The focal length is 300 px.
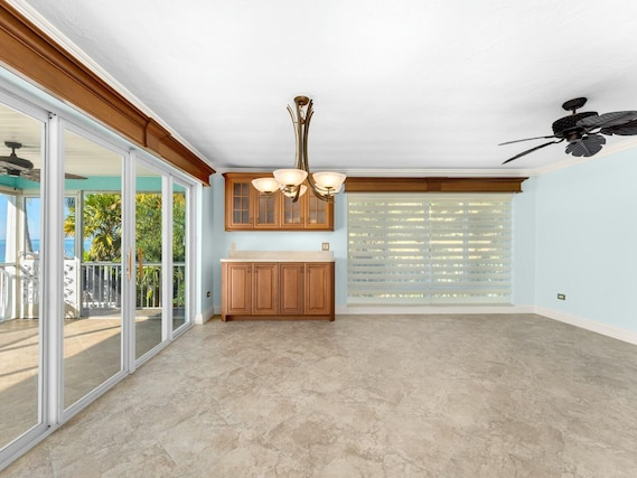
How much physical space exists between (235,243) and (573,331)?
520 cm

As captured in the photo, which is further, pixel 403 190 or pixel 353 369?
pixel 403 190

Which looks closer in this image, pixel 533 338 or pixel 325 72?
pixel 325 72

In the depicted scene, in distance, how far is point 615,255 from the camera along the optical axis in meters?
4.02

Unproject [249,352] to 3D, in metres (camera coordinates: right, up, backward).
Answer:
(-0.79, -1.28, -3.38)

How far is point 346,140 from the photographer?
3.64 metres

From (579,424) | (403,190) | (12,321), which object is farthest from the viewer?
(403,190)

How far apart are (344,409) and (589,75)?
306 centimetres

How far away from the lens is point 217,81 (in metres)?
2.25

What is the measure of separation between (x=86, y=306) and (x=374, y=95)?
3.14 meters

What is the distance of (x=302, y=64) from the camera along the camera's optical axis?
2.03m

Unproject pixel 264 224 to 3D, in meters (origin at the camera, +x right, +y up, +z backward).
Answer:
(-0.89, 0.24, -4.88)

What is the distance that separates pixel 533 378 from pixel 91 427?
3.62 m

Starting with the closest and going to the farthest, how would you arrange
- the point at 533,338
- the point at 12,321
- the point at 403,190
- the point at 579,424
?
1. the point at 12,321
2. the point at 579,424
3. the point at 533,338
4. the point at 403,190

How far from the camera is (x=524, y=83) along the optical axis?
2331 mm

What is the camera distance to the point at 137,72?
6.93 ft

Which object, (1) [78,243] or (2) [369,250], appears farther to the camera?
(2) [369,250]

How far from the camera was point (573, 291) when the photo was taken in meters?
4.58

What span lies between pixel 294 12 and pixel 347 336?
350 cm

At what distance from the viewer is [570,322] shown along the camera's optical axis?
181 inches

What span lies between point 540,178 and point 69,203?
21.1 ft

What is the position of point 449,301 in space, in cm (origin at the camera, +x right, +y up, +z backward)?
(231, -110, -531)

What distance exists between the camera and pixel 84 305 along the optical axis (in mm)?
2596
